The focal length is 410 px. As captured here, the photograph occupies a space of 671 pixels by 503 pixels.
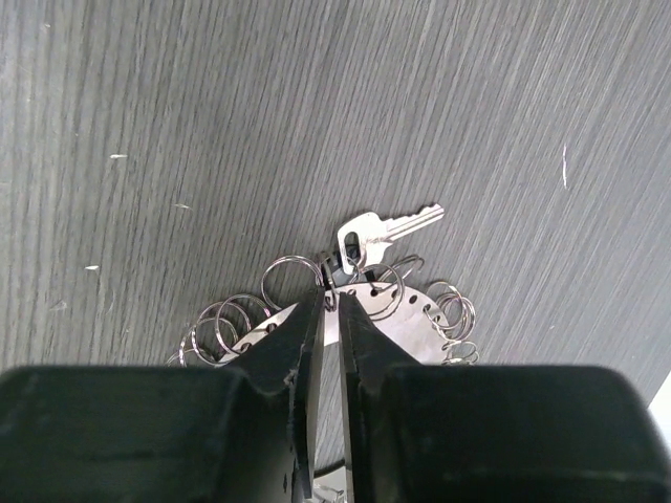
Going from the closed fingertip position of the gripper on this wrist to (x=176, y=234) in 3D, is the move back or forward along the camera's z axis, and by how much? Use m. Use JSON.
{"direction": "back", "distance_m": 0.020}

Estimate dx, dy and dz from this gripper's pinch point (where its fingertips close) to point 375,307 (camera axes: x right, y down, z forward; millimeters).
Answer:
(20, 7, 32)

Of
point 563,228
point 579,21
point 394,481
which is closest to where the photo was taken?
point 394,481

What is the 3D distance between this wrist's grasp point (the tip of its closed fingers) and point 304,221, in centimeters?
3.0

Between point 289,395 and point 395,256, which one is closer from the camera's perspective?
point 289,395

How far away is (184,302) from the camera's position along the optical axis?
140 mm

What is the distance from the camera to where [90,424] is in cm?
3.1

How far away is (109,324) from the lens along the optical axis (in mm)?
130

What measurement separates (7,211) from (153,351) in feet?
0.202

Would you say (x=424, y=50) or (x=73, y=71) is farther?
(x=424, y=50)

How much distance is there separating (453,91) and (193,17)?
0.320 feet

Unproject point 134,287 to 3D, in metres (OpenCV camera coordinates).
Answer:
(-0.064, 0.012, 0.130)

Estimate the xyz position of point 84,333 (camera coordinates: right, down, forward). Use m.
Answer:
(-0.079, 0.026, 0.128)

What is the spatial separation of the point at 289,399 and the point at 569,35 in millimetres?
196

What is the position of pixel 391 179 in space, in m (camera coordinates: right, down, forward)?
(0.021, -0.028, 0.161)

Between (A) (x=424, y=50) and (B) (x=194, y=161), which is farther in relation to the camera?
(A) (x=424, y=50)

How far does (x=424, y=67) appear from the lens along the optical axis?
0.149 m

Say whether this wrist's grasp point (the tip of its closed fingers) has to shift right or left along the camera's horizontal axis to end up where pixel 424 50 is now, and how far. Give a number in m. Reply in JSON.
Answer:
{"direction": "right", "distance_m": 0.034}

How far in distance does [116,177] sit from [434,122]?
0.114m

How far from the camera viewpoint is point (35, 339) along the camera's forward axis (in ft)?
0.399

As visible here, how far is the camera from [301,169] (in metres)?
0.141

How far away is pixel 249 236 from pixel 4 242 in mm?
67

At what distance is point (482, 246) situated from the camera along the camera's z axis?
204 mm

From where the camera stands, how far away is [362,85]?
14.0 centimetres

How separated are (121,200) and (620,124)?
0.245 metres

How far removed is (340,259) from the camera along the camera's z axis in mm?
163

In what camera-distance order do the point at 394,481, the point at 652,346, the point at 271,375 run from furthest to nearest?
1. the point at 652,346
2. the point at 271,375
3. the point at 394,481
